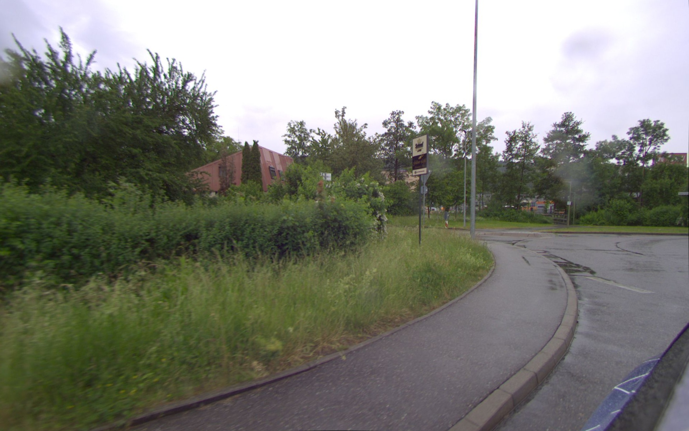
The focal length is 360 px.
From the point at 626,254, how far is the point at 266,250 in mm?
10832

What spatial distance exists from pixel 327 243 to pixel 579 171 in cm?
5107

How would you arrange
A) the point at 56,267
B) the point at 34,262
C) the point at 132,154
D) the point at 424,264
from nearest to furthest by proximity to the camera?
the point at 34,262 → the point at 56,267 → the point at 424,264 → the point at 132,154

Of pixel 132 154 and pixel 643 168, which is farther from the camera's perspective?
pixel 643 168

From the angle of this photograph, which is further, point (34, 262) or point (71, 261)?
point (71, 261)

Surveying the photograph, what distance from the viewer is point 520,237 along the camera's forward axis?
18108 millimetres

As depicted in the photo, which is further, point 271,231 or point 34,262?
point 271,231

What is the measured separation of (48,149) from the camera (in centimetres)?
1180

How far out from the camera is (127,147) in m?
14.2

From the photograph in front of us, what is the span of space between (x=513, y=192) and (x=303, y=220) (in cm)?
4845

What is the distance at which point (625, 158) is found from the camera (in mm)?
53220

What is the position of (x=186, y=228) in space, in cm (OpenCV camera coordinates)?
(-217, 24, 506)

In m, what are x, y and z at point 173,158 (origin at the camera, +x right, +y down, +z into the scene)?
(-7.58, -2.31, 16.18)

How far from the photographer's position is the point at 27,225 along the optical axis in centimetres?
391

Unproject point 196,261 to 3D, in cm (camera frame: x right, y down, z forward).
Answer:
(-198, 67, 494)

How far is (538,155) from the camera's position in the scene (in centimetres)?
4783

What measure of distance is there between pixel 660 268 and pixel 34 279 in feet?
38.4

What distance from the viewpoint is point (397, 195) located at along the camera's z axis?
4079cm

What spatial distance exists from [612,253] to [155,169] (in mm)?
16776

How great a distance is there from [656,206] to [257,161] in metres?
49.8

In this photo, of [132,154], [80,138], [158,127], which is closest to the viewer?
[80,138]

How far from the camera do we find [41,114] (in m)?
12.7

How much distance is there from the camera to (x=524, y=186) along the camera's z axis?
48.7m
